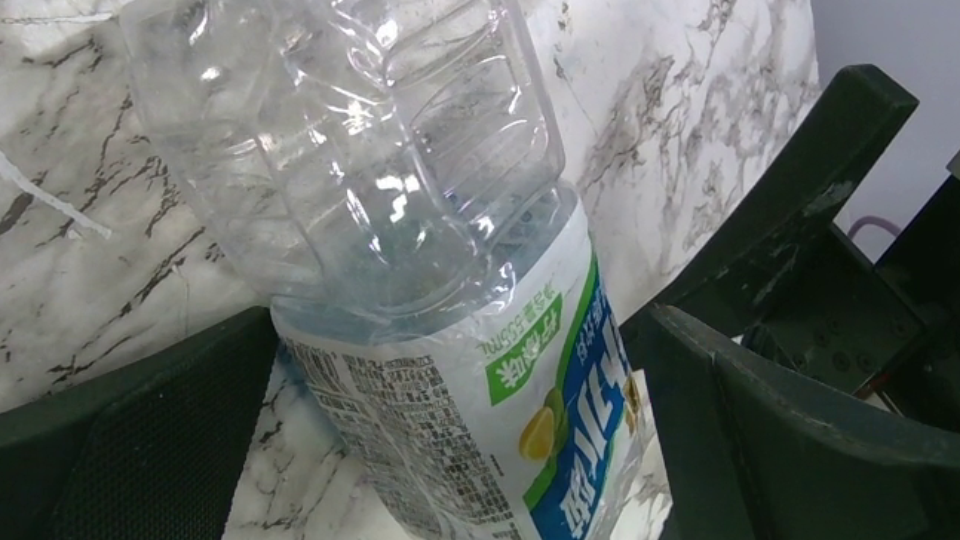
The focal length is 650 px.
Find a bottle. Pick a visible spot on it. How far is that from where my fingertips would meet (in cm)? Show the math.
Where the fingertips would meet: pixel (455, 320), depth: about 14.9 cm
Bottle: pixel (417, 209), depth: about 13.0 cm
Ahead = object depth - fingertip depth = 13.0 - 14.9 = -1.9 cm
Right of the fingertips: about -0.7 cm
Down from the fingertips: about -2.5 cm
Straight-line distance = sqrt(ahead^2 + right^2 + down^2) = sqrt((-1.9)^2 + (-0.7)^2 + (-2.5)^2) = 3.2 cm
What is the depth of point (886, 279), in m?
0.190
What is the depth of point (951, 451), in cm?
6.6
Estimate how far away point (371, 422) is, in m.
0.135
